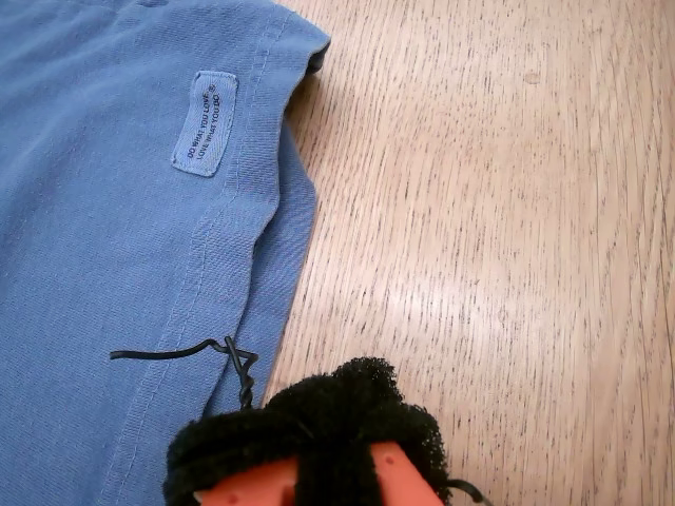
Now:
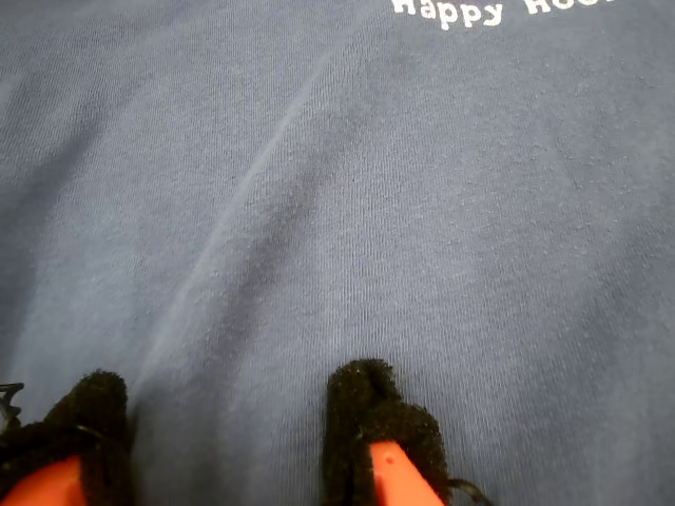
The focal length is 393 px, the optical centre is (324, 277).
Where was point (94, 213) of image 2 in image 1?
out of view
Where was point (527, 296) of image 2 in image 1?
out of view
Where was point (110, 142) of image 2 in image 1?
out of view
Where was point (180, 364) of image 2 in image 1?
out of view
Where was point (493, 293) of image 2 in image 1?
out of view
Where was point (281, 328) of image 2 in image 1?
out of view
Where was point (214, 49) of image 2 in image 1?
out of view
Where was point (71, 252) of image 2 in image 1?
out of view
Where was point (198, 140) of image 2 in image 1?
out of view
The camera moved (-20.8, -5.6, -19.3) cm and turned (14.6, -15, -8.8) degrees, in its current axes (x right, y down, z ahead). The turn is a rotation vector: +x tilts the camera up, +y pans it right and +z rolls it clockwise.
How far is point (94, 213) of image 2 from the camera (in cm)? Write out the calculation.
Match in image 1: out of view, so can't triangulate
Estimated depth ~ 14.2 cm
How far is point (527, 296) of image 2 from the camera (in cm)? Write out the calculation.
Match in image 1: out of view, so can't triangulate
Estimated depth ~ 12.8 cm
